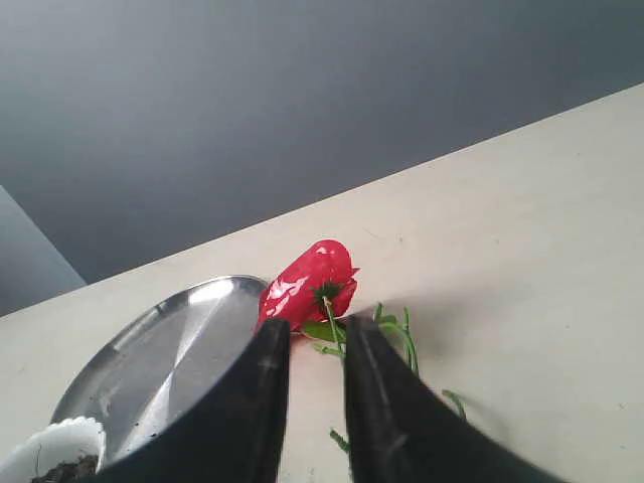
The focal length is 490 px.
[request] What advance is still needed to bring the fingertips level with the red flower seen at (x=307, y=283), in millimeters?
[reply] 244
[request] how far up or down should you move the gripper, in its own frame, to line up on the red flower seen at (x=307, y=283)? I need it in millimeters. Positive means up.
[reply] -109
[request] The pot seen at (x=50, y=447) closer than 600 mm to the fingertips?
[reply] Yes
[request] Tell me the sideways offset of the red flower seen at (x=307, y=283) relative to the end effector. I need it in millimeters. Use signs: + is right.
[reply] -7
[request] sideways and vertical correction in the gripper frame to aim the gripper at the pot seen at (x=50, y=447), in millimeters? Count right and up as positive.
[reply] -196, -212
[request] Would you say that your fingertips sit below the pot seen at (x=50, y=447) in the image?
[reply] No
